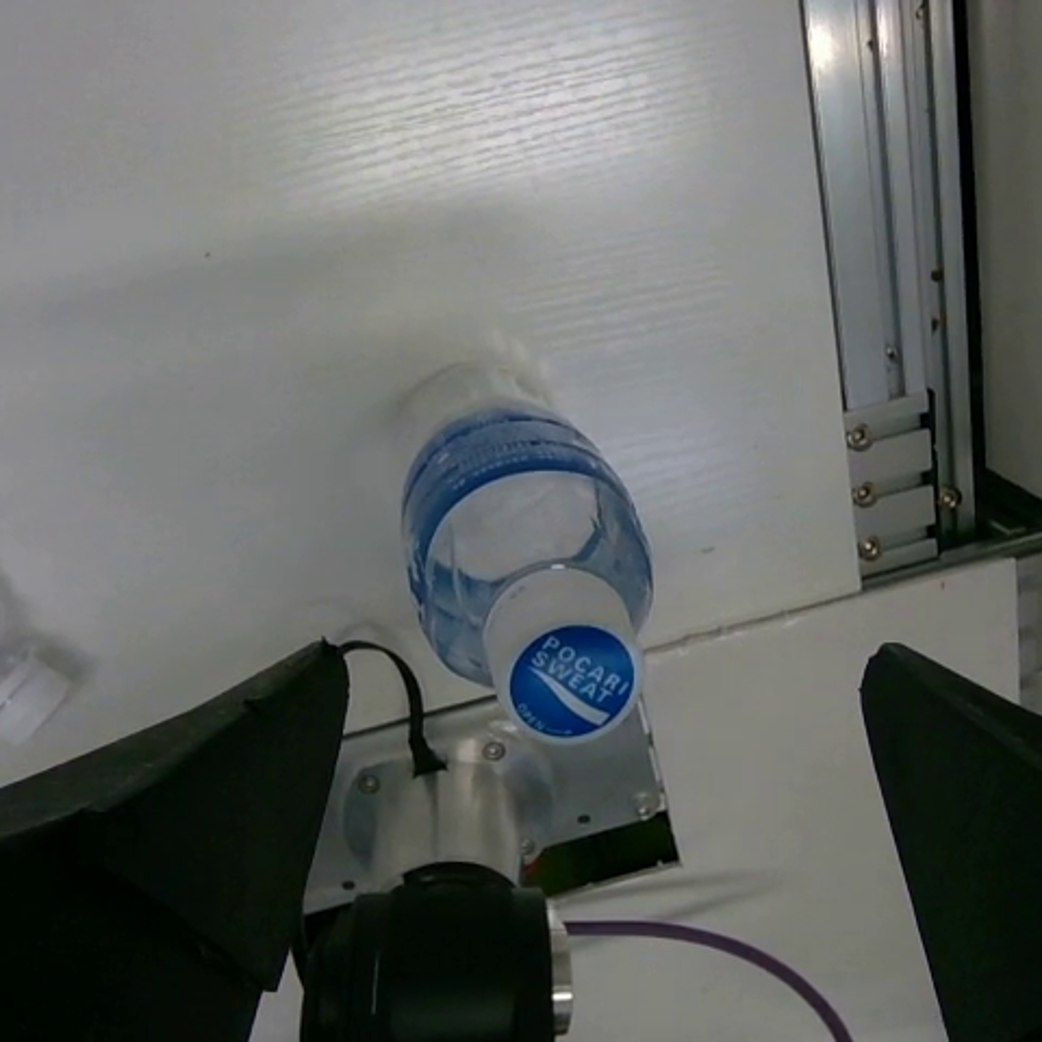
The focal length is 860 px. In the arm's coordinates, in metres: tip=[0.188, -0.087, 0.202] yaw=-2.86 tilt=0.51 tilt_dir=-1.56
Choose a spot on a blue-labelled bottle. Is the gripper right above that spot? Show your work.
Blue-labelled bottle: pixel (528, 558)
Going straight down, the gripper lands at: (591, 614)
Error right in the picture: about -0.010 m
Error up in the picture: about 0.000 m
Picture right, in the arm's axes = (cos(yaw), sin(yaw)) = (cos(-2.86), sin(-2.86)) = (-0.961, -0.278)
Picture up, in the arm's axes = (-sin(yaw), cos(yaw)) = (0.278, -0.961)
Move = error right * picture right + error up * picture up = -0.010 * (-0.961, -0.278) + 0.000 * (0.278, -0.961) = (0.010, 0.003) m
New position = tip + move = (0.188, -0.087) + (0.010, 0.003) = (0.198, -0.084) m
Length of the move = sqrt(0.010^2 + 0.003^2) = 0.010 m
Lined up (within 0.02 m)? 0.010 < 0.02, so yes
